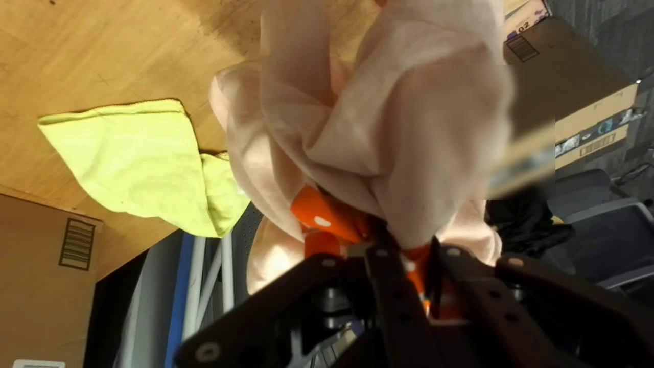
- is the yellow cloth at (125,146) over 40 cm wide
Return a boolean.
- false
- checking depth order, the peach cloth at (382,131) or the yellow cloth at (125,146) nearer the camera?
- The peach cloth is nearer the lens.
